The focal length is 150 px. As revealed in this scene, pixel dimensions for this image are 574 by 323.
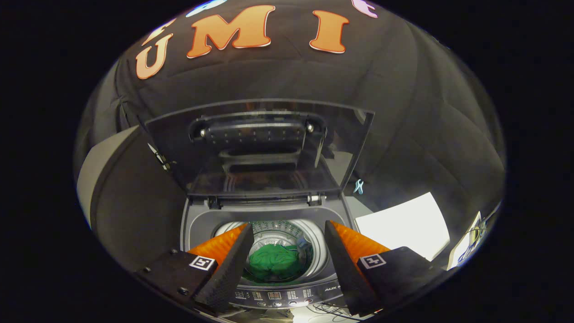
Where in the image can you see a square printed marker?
[202,263]

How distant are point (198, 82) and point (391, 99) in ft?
3.420

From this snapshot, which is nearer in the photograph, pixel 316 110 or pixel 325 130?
pixel 316 110

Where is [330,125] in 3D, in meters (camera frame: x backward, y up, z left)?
(-0.213, 0.065, -0.067)

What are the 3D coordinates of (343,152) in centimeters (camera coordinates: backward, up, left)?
(-26.0, 2.0, -10.6)

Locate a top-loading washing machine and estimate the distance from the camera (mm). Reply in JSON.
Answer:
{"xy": [195, 226], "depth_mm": 262}

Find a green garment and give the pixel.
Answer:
(273,262)

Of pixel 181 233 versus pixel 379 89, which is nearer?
pixel 181 233

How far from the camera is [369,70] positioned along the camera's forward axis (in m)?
0.514

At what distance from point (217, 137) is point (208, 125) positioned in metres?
0.026

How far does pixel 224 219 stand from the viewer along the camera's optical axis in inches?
12.75

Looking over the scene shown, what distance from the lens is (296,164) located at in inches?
10.68

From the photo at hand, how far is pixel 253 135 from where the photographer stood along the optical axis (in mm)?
205

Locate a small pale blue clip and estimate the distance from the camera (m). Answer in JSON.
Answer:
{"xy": [358, 186], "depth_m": 1.144}

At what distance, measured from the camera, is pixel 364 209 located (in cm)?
113.5

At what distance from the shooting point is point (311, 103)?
7.24 inches

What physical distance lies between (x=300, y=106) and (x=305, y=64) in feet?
1.725

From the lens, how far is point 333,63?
50.1 cm

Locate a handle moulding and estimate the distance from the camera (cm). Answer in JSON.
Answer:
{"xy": [256, 130], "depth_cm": 19.9}

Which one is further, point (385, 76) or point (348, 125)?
point (385, 76)

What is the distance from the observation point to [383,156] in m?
0.890

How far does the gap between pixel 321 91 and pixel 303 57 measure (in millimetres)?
216
